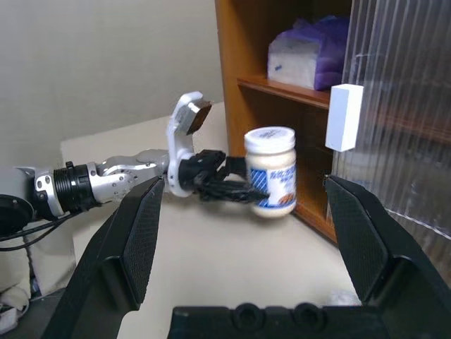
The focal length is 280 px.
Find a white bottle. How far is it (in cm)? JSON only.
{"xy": [270, 145], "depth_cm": 29.4}
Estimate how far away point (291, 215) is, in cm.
38.1
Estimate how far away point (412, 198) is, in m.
0.231
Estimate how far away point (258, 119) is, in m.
0.455
